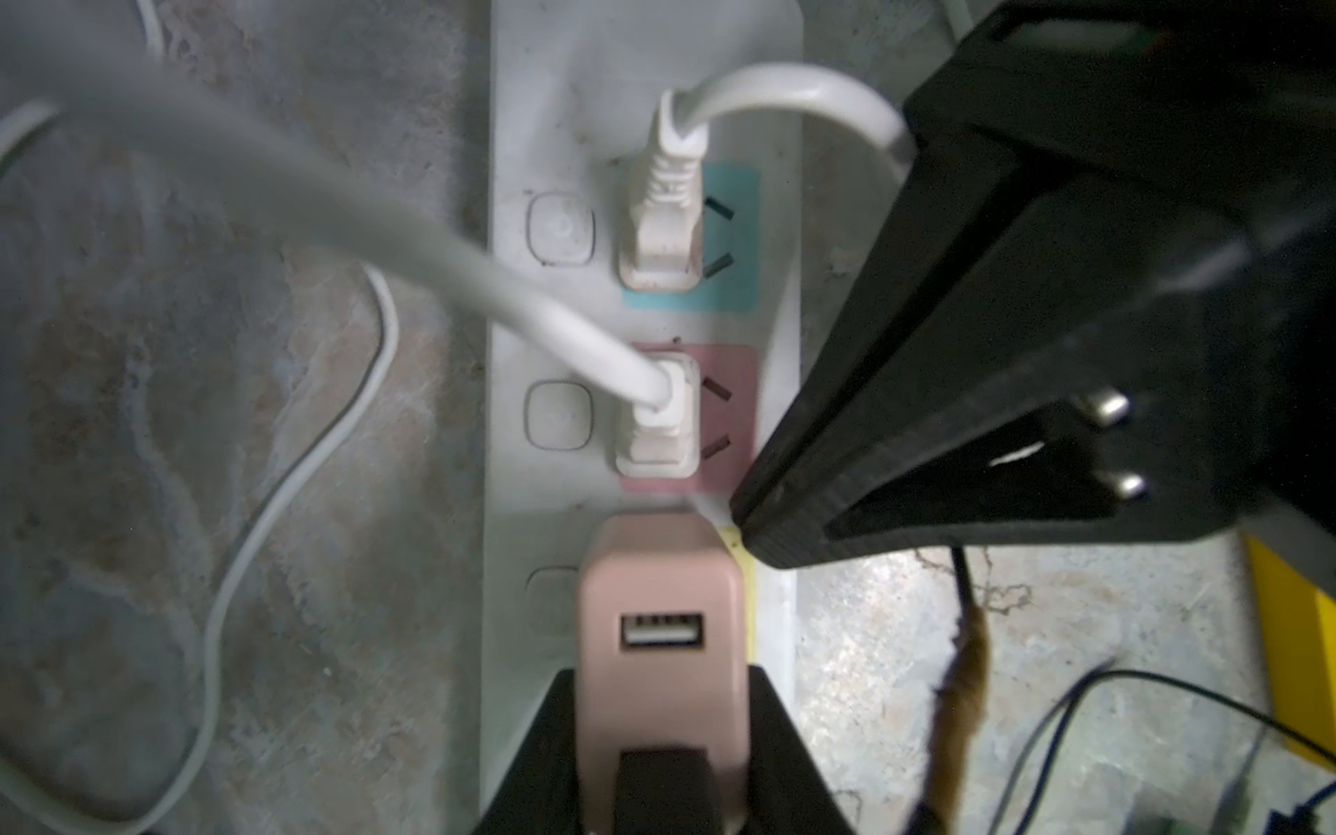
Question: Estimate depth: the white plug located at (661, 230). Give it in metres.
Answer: 0.097 m

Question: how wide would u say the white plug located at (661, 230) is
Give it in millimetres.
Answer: 16 mm

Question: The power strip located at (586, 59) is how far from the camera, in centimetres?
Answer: 11.1 cm

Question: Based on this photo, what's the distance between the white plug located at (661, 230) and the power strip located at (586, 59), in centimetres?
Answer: 4.9 cm

